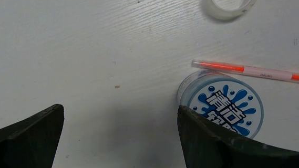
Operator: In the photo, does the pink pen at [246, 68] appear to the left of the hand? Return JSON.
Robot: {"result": false}
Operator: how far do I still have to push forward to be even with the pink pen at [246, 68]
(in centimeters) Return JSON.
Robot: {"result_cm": 7.4}
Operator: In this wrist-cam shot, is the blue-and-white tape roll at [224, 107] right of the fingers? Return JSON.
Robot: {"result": true}
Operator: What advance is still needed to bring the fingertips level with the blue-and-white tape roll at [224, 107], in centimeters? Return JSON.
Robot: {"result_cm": 1.3}
